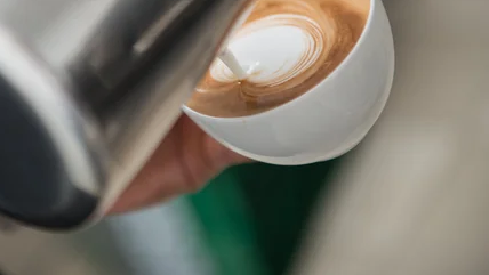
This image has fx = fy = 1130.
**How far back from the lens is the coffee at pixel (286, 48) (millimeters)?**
around 475 millimeters

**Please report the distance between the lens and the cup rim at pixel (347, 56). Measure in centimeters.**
around 43.2 centimeters

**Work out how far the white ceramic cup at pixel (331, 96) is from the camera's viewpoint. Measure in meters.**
around 0.430 meters

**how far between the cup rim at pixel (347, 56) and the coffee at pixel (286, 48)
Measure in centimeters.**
around 4.7 centimeters

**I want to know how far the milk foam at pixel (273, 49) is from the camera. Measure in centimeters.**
around 48.0 centimeters

